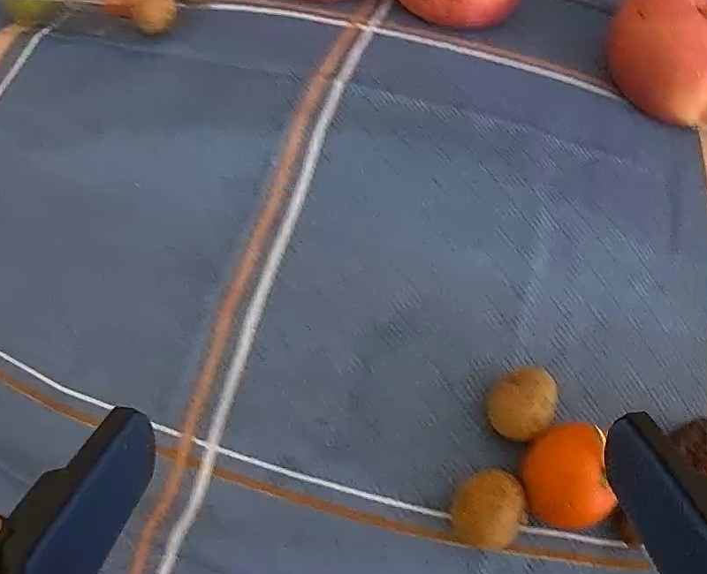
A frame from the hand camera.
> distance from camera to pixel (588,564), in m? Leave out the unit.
0.160
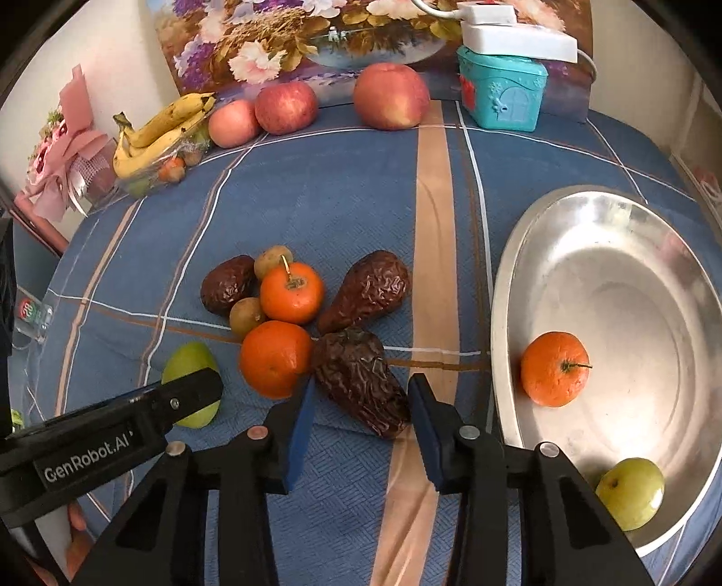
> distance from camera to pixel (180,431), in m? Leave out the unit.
0.139
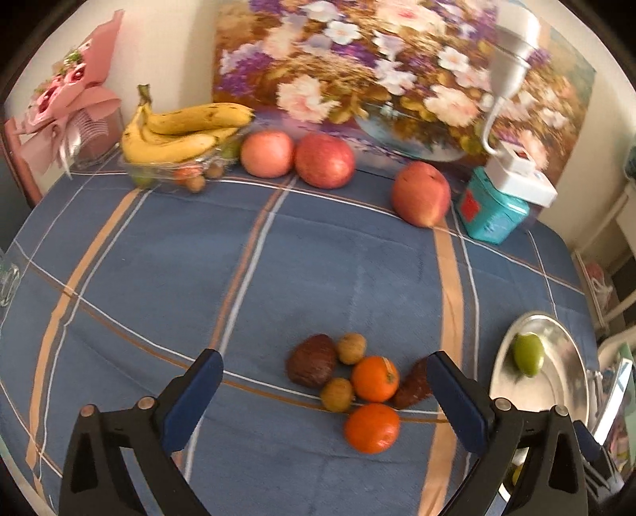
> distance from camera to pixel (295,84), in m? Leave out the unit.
0.247
